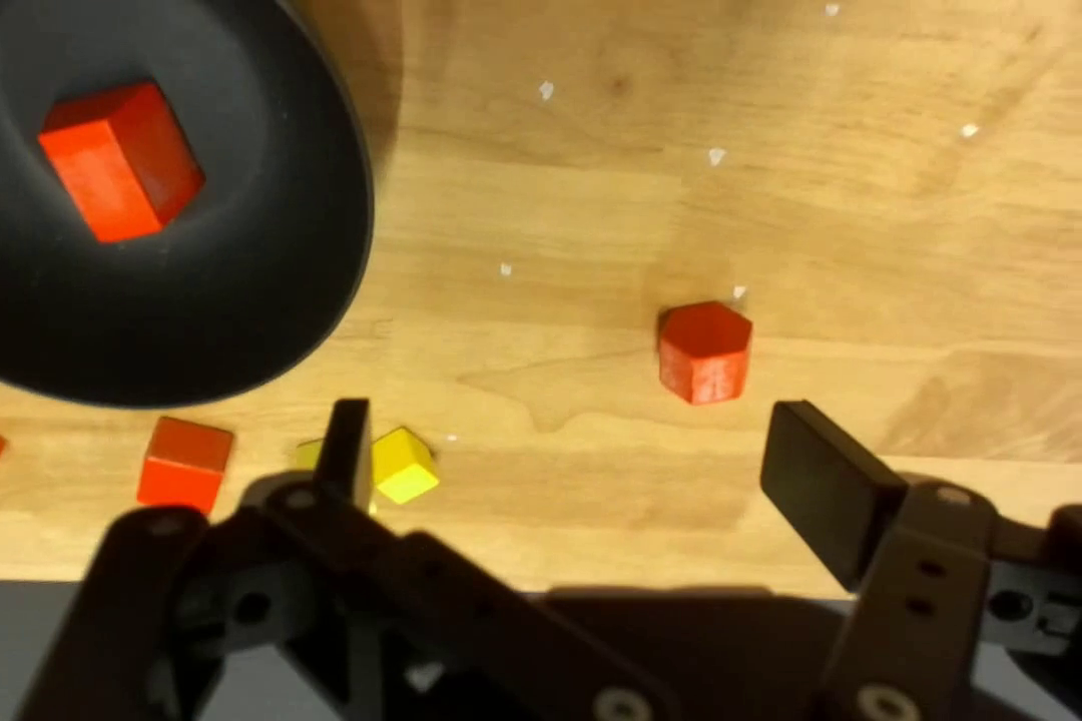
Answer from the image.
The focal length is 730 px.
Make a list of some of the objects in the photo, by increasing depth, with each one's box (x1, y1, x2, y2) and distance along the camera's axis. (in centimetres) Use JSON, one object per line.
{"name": "red block", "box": [39, 82, 204, 242], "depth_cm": 23.4}
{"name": "red hexagonal block", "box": [658, 301, 752, 405], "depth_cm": 30.7}
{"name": "red block", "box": [137, 417, 233, 515], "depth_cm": 35.2}
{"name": "yellow block", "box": [372, 428, 439, 504], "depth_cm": 36.9}

